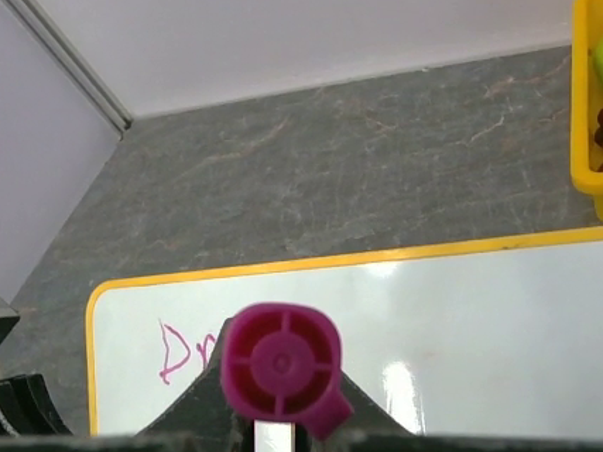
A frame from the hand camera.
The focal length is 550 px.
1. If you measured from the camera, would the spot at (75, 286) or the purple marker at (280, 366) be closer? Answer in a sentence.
Between the spot at (75, 286) and the purple marker at (280, 366), the one closer to the camera is the purple marker at (280, 366).
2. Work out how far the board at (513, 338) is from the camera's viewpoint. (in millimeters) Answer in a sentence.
Seen from the camera, the board at (513, 338) lies at a depth of 239 millimetres.
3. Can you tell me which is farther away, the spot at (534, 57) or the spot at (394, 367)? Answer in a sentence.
Checking the spot at (534, 57) against the spot at (394, 367), the farther from the camera turns out to be the spot at (534, 57).
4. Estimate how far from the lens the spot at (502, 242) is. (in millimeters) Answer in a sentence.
The range from the camera to the spot at (502, 242) is 243 millimetres.
